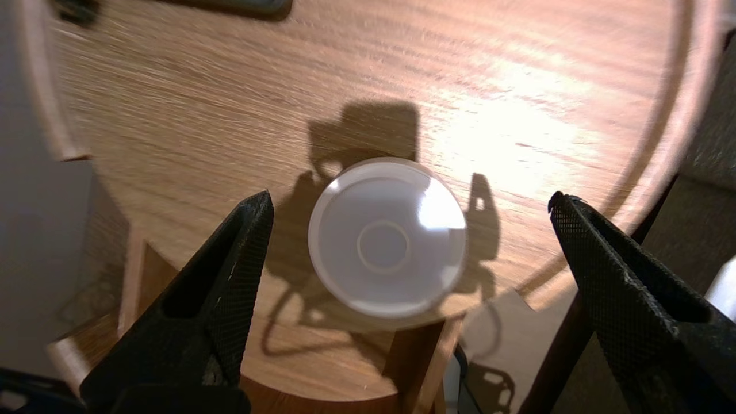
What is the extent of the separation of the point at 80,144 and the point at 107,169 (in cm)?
2.5

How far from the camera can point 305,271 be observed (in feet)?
0.841

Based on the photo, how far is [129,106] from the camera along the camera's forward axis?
253 millimetres

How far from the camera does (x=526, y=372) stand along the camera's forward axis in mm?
840

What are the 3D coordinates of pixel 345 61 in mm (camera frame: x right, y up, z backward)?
(-14, 90, -225)

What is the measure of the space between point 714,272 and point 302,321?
1.895ft

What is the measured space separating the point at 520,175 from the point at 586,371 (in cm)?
63.4

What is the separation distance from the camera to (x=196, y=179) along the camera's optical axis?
25.5cm

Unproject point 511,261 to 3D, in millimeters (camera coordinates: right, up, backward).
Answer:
(88, -32, -229)

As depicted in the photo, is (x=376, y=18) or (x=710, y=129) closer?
(x=376, y=18)

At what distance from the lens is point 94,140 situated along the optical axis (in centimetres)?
25.7

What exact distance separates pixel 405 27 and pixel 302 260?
16.1 cm

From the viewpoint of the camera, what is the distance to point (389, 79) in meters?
0.222

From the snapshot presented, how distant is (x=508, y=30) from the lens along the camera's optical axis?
207mm

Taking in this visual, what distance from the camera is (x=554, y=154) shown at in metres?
0.215

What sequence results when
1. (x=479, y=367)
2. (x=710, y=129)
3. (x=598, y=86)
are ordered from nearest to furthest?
1. (x=598, y=86)
2. (x=710, y=129)
3. (x=479, y=367)

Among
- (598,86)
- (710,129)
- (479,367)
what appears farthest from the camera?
(479,367)

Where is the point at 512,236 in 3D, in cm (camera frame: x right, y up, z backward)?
(8.8, -1.6, -22.6)

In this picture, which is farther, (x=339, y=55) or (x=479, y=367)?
(x=479, y=367)

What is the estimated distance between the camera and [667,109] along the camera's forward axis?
200mm

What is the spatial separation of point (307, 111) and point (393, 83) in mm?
57

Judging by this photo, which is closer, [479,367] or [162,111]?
[162,111]

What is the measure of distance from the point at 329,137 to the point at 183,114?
0.103 m
